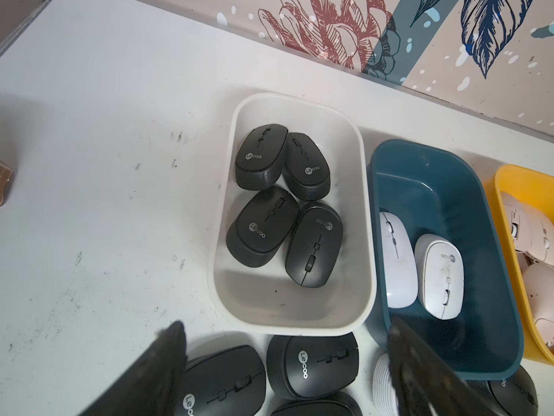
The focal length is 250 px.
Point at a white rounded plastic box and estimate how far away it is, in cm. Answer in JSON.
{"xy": [261, 300], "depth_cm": 27.1}
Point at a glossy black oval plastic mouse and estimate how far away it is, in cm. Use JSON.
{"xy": [261, 157], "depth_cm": 29.3}
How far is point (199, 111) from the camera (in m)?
0.351
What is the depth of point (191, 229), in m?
0.286
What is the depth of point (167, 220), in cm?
28.4
